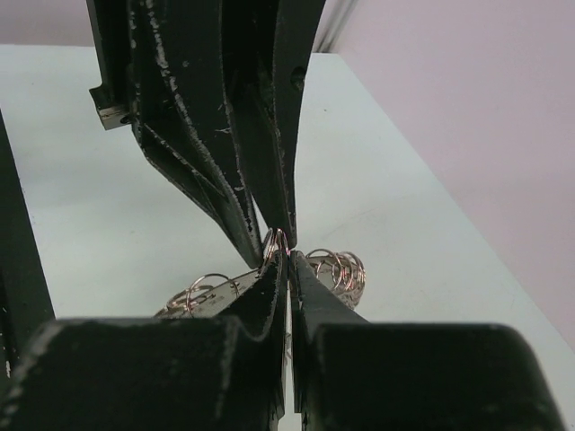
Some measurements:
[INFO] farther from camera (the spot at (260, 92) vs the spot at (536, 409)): spot at (260, 92)
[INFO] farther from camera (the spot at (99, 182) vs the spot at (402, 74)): spot at (402, 74)
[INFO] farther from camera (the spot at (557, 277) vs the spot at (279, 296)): spot at (557, 277)
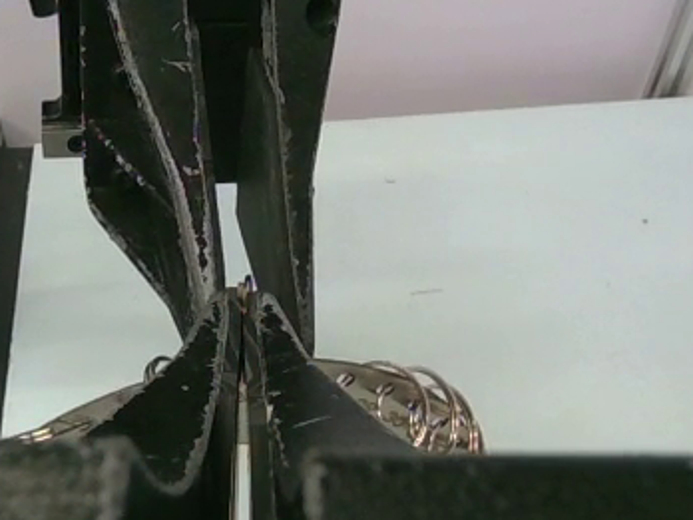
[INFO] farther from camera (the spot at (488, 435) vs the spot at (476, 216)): spot at (476, 216)
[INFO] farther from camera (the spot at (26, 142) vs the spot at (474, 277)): spot at (26, 142)
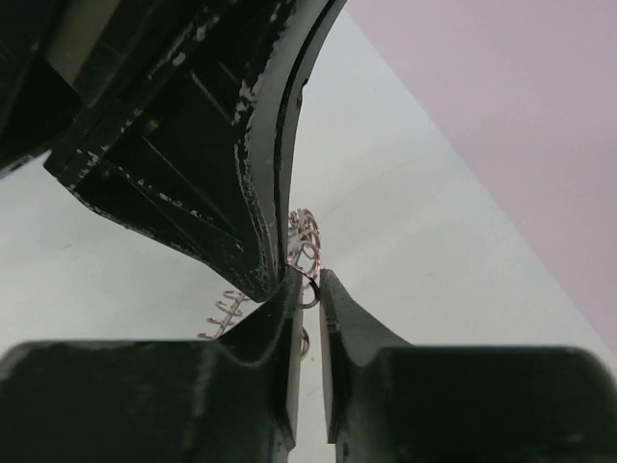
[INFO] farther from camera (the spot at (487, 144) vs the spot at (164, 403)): spot at (487, 144)
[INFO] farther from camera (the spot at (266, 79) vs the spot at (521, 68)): spot at (521, 68)
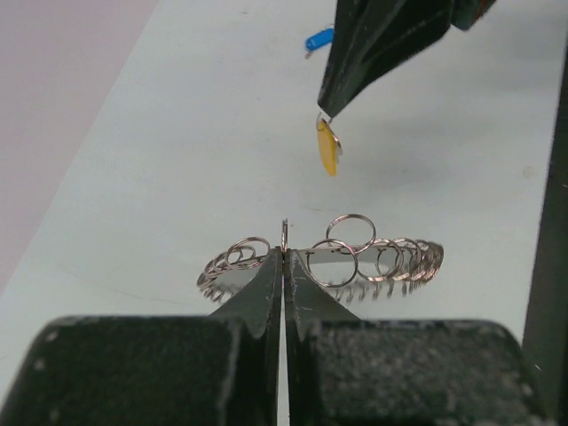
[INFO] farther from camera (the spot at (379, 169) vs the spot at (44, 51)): spot at (44, 51)
